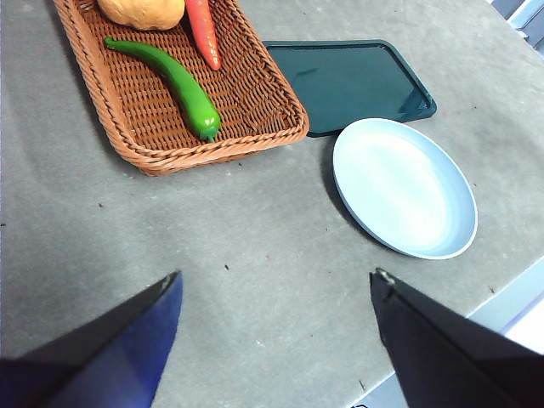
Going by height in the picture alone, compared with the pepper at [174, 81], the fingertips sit lower.
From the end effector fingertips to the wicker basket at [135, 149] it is 21.8 centimetres.
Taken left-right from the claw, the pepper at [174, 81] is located 10.6 centimetres to the left.
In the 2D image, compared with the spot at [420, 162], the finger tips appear lower.
